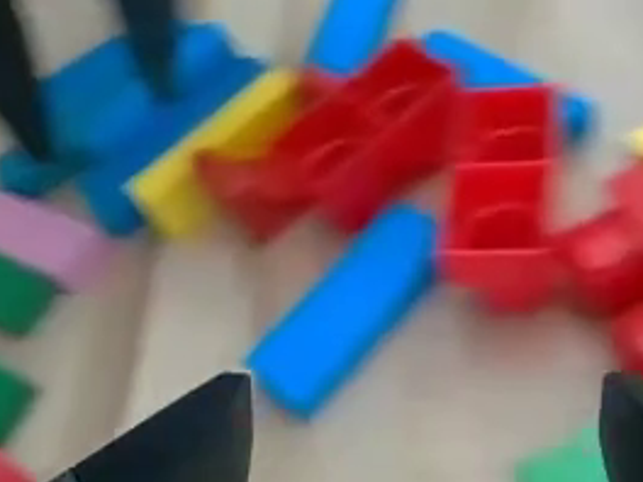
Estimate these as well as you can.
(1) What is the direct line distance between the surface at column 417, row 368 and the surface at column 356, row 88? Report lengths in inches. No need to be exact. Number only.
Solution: 4
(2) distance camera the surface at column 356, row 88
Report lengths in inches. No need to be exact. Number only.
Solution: 11
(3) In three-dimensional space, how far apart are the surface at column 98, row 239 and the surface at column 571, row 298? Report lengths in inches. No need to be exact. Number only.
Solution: 7
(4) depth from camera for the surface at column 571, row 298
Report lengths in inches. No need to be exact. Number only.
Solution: 9
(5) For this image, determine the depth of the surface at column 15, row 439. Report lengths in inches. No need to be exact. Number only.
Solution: 11
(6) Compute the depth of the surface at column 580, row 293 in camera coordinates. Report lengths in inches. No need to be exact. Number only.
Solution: 9
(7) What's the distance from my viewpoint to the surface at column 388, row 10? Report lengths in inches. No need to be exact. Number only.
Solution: 13
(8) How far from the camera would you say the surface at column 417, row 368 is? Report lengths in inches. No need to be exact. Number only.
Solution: 10
